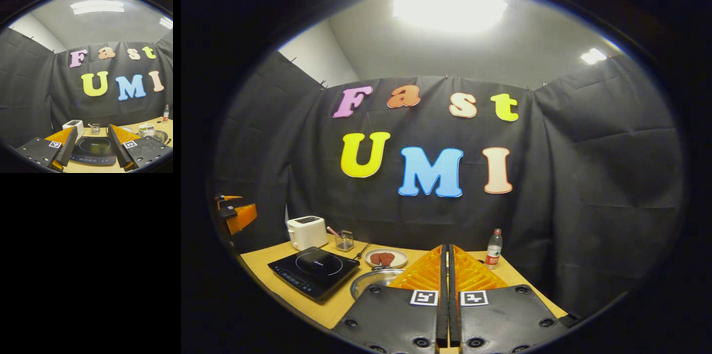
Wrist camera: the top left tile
Please determine how far apart the spot at (x=94, y=77) and the divided snack tray at (x=146, y=126) are.
Answer:
932 mm.
Is it the divided snack tray at (x=146, y=126) or the spot at (x=129, y=84) that's farther from the camera?
Answer:
The spot at (x=129, y=84).
Estimate the distance between the camera and the spot at (x=129, y=138).
Answer:
76 mm.
Depth reading at the spot at (x=124, y=69)?
Answer:
908 mm.
